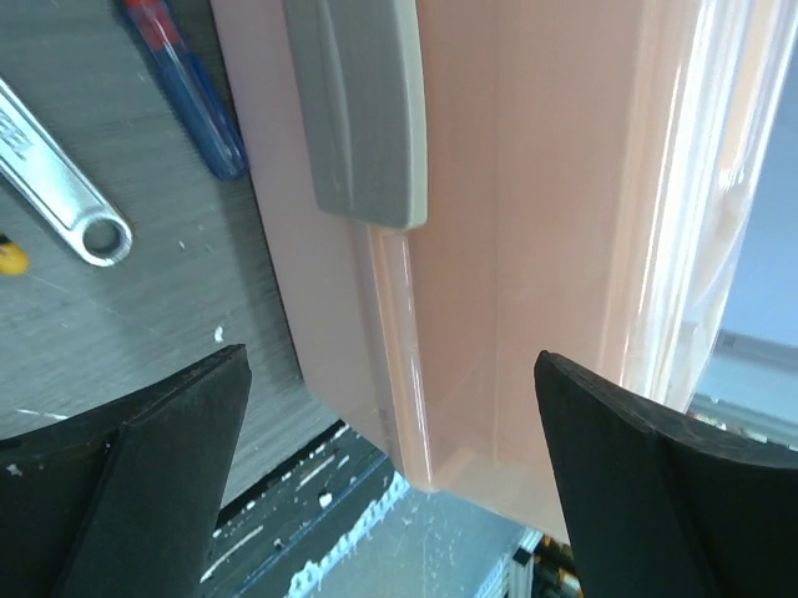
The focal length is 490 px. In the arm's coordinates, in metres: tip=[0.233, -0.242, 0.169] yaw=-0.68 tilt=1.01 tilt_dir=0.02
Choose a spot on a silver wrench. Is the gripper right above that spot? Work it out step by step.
Silver wrench: at (70, 207)
Spot straight below the gripper: (156, 272)
Offset right in the image ~ -0.035 m
Offset up in the image ~ 0.035 m
Image right, in the arm's axes = (cos(yaw), sin(yaw)) = (cos(-0.68), sin(-0.68)) = (0.778, -0.629)
Image up, in the arm's axes = (-sin(yaw), cos(yaw)) = (0.629, 0.778)
Move = offset right * image right + offset up * image up = -0.035 * (0.778, -0.629) + 0.035 * (0.629, 0.778) = (-0.005, 0.049) m
New position = tip + move = (0.233, -0.242) + (-0.005, 0.049) = (0.228, -0.193) m
Length of the move = sqrt((-0.005)**2 + 0.049**2) = 0.049 m
Lined up (within 0.02 m)? 0.049 >= 0.02, so no
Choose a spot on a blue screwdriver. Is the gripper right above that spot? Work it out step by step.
Blue screwdriver: at (187, 89)
Spot straight below the gripper: (156, 272)
Offset right in the image ~ 0.018 m
Offset up in the image ~ 0.085 m
Image right, in the arm's axes = (cos(yaw), sin(yaw)) = (cos(-0.68), sin(-0.68)) = (0.778, -0.629)
Image up, in the arm's axes = (-sin(yaw), cos(yaw)) = (0.629, 0.778)
Move = offset right * image right + offset up * image up = 0.018 * (0.778, -0.629) + 0.085 * (0.629, 0.778) = (0.067, 0.055) m
New position = tip + move = (0.233, -0.242) + (0.067, 0.055) = (0.300, -0.187) m
Length of the move = sqrt(0.067**2 + 0.055**2) = 0.087 m
Lined up (within 0.02 m)? 0.087 >= 0.02, so no
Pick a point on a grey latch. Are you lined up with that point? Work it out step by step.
Grey latch: at (360, 112)
Spot straight below the gripper: (156, 272)
Offset right in the image ~ 0.020 m
Offset up in the image ~ 0.072 m
Image right, in the arm's axes = (cos(yaw), sin(yaw)) = (cos(-0.68), sin(-0.68)) = (0.778, -0.629)
Image up, in the arm's axes = (-sin(yaw), cos(yaw)) = (0.629, 0.778)
Move = offset right * image right + offset up * image up = 0.020 * (0.778, -0.629) + 0.072 * (0.629, 0.778) = (0.061, 0.043) m
New position = tip + move = (0.233, -0.242) + (0.061, 0.043) = (0.294, -0.199) m
Length of the move = sqrt(0.061**2 + 0.043**2) = 0.075 m
Lined up (within 0.02 m)? 0.075 >= 0.02, so no
